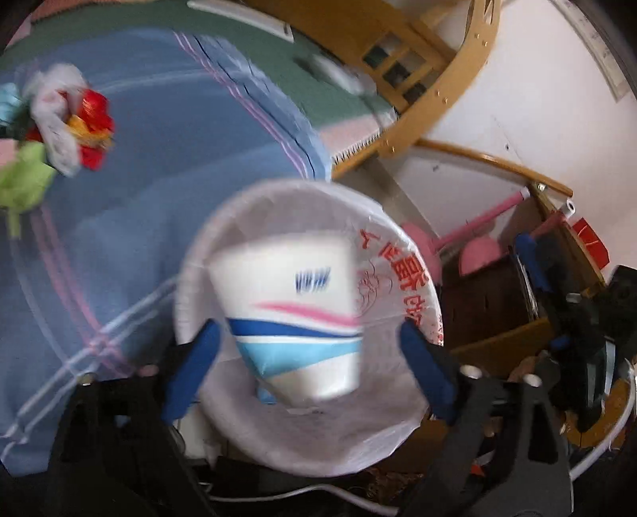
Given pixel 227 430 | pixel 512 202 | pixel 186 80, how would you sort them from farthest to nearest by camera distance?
1. pixel 512 202
2. pixel 186 80
3. pixel 227 430

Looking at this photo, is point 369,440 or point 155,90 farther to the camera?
point 155,90

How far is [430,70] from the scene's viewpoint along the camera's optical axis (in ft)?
2.524

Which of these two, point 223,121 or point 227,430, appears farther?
point 223,121

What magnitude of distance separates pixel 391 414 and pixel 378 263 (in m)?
0.191

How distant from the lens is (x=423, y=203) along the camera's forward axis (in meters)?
1.284

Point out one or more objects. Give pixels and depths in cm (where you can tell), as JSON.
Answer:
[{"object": "white paper cup", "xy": [296, 310]}, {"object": "blue striped cloth", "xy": [158, 167], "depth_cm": 20.1}, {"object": "white plastic bag", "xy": [279, 428]}]

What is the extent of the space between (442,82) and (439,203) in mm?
837

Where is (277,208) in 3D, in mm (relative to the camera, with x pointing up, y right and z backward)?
(45, -30, -225)

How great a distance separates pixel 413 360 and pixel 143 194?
23.9 cm

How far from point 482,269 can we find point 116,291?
1.259m

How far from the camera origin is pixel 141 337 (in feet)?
0.486

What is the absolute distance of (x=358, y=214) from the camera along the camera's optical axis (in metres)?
0.274

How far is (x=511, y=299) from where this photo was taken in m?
0.706

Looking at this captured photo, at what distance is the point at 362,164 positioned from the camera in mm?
1313

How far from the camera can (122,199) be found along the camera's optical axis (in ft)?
0.550

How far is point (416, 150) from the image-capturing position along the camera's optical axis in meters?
1.121

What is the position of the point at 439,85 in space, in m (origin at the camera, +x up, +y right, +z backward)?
(0.505, 0.385, -0.514)
